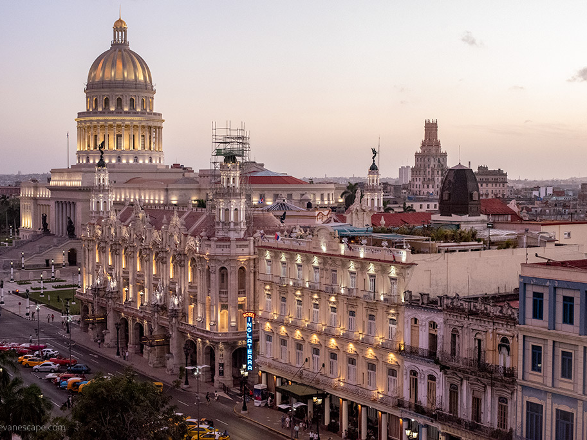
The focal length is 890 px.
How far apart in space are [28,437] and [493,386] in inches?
1102

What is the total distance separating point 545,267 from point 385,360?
16370 mm

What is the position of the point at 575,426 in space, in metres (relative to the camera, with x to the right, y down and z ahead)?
(15.27, 11.22, 48.25)

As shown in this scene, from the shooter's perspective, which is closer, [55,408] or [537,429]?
[537,429]

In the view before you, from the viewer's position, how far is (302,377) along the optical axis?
2778 inches

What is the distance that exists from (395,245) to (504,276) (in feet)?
27.2

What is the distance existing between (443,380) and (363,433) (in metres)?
9.78

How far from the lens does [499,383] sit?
52598mm

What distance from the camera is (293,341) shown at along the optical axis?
238 ft

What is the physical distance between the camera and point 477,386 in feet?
178

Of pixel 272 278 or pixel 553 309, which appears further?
pixel 272 278

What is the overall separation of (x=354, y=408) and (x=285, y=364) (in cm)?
893

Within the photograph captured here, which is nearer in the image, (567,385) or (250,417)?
(567,385)

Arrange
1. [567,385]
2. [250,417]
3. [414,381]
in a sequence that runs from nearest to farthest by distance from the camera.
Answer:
[567,385], [414,381], [250,417]

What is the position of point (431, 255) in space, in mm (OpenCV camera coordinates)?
(9547, 2427, 61625)

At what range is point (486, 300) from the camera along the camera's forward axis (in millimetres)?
59716

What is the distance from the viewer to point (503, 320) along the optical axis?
52.9 metres

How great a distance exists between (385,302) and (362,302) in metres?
2.90

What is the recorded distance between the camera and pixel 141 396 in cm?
4664

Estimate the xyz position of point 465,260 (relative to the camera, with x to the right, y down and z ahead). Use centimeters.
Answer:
(1228, 287, 6354)

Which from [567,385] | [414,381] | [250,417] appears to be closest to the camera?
[567,385]

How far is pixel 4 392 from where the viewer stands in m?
56.3

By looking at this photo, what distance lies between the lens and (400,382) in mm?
61148
